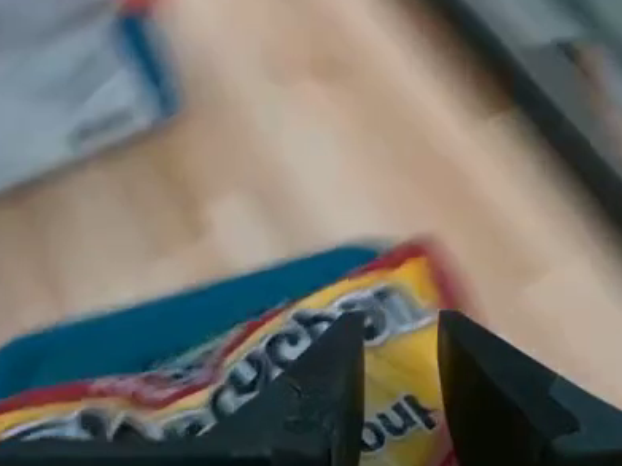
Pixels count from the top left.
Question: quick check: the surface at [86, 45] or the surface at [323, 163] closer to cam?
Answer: the surface at [86, 45]

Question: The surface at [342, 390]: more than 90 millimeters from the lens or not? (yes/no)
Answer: no

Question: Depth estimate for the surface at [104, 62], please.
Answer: 185 millimeters

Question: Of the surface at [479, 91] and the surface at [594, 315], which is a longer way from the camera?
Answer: the surface at [479, 91]

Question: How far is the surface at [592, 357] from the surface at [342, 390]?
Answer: 195 millimeters

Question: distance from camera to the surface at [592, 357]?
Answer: 219 millimeters

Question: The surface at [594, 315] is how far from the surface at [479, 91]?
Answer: 132 millimeters

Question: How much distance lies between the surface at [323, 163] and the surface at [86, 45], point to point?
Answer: 117 millimeters

